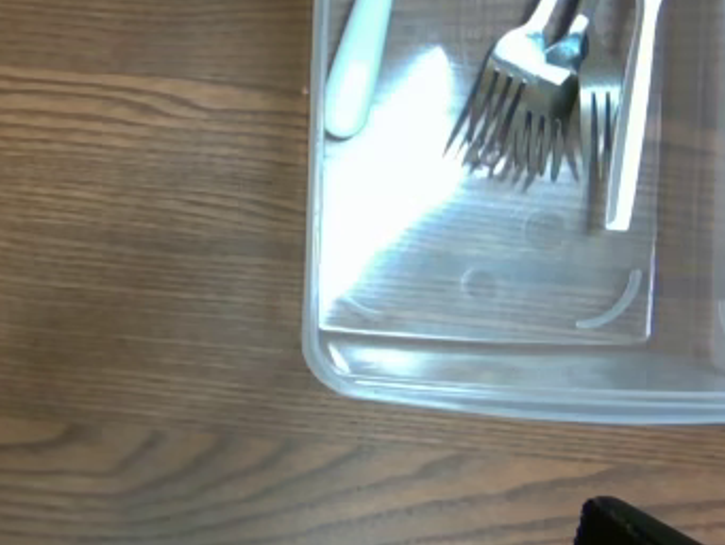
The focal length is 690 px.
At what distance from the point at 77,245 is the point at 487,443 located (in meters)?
0.209

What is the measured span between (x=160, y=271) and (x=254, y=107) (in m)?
0.086

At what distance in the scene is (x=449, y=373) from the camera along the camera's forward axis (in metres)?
0.326

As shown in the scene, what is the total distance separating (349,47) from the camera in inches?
12.32

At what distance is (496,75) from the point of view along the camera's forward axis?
0.334m

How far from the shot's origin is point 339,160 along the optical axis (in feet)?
1.052

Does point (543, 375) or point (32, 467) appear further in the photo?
point (543, 375)

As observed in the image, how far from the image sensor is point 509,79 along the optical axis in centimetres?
33.5

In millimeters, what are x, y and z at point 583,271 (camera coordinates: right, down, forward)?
(100, 0, 341)

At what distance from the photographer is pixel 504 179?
0.335m

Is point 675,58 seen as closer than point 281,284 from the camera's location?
No

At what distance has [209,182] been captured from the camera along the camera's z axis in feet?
1.015

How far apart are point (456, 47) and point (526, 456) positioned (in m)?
0.191

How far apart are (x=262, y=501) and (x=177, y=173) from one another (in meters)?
0.155

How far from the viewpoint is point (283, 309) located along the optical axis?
31.5cm

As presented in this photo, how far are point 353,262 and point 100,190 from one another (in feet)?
0.395

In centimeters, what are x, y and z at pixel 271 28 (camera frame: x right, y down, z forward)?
(-4.3, -11.2, 31.5)

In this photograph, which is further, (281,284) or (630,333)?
(630,333)

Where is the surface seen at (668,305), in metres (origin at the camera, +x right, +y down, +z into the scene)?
(0.139, 0.015, 0.348)

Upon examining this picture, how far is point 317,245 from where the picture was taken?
0.317 m

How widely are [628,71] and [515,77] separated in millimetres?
54
